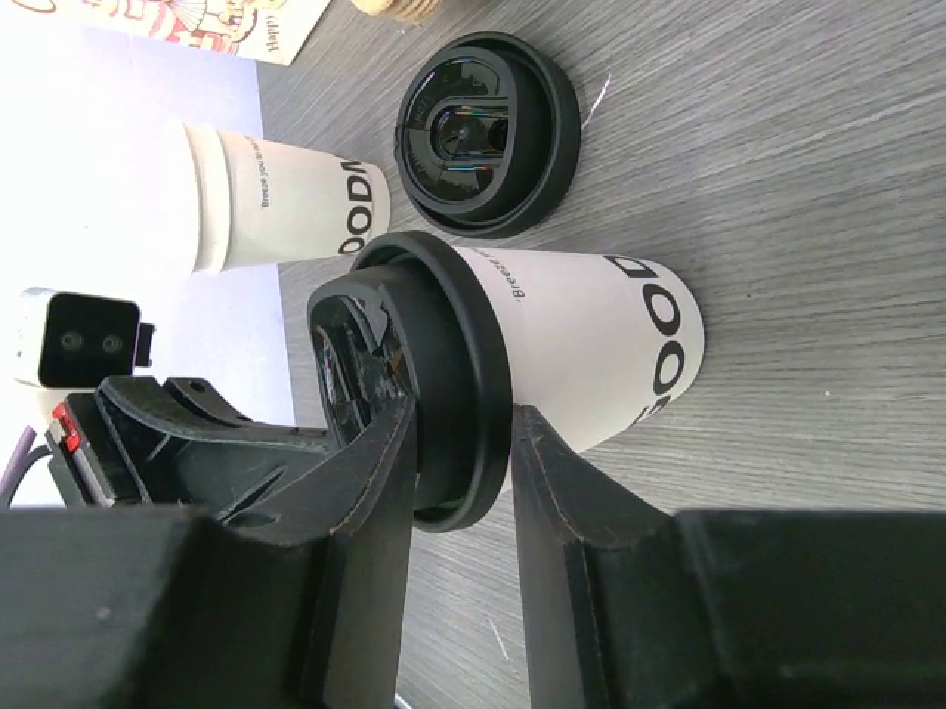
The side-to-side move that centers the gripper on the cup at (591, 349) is 4 cm right.
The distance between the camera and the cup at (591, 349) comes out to 17 cm.
